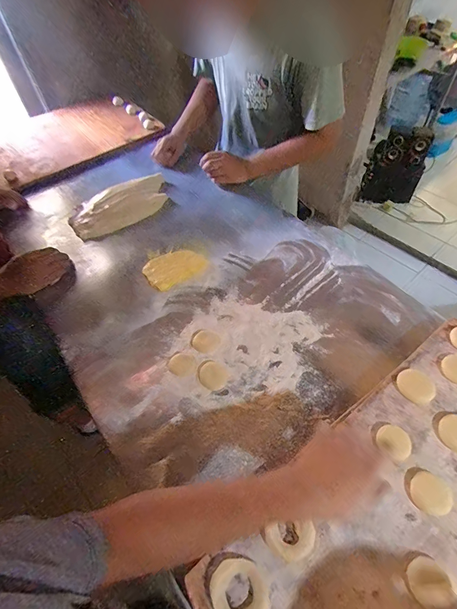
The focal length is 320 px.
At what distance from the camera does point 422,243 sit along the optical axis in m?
2.079

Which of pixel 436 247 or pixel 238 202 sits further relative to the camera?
pixel 436 247

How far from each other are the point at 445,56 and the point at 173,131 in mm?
2130

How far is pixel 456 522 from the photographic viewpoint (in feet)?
1.360

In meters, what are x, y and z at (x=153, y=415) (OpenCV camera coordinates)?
(-0.129, 0.192, 0.556)

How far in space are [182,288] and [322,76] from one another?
1.978 ft

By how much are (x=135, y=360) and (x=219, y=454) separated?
24.0 centimetres

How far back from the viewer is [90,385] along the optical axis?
0.596m

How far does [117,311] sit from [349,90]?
155.6 centimetres

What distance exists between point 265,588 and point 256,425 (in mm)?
206

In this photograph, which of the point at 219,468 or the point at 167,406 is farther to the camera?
the point at 167,406

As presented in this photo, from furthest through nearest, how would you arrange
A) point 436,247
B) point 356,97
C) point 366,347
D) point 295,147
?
point 436,247 > point 356,97 > point 295,147 > point 366,347

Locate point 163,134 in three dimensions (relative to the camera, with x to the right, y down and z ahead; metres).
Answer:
(-0.208, -0.543, 1.027)

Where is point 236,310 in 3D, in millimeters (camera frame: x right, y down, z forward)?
(16, 12, 681)

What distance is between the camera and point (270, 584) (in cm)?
38.6

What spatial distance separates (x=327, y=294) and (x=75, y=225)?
0.655 m

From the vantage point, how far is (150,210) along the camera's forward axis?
89.4 centimetres

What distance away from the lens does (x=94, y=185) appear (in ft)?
3.313

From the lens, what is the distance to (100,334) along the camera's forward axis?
0.674 m

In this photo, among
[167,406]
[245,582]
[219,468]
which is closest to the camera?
[245,582]

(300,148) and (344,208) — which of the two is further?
(344,208)

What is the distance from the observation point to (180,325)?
0.666 meters

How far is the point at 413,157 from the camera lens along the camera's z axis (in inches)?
81.48
